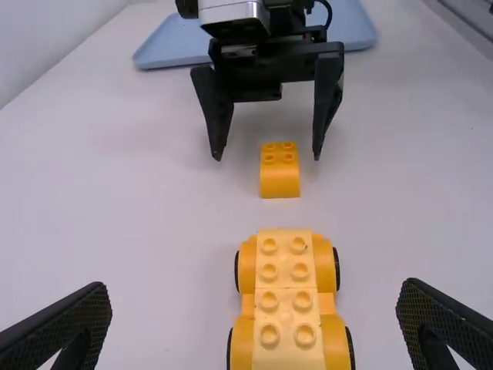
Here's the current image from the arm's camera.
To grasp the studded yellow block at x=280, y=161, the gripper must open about 31 mm.
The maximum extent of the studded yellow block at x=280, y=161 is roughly 49 mm.
